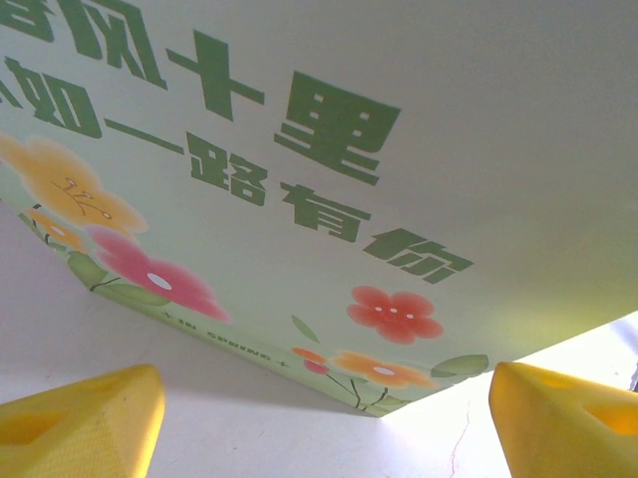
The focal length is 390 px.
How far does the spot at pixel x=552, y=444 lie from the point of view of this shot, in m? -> 0.070 metres
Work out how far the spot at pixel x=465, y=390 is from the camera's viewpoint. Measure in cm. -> 26.0 centimetres
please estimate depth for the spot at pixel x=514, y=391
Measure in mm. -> 83 millimetres
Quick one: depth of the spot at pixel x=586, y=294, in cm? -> 7.7 centimetres
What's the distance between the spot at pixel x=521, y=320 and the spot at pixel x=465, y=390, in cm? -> 19.3 centimetres
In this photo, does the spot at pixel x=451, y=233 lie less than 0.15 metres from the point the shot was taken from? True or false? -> true
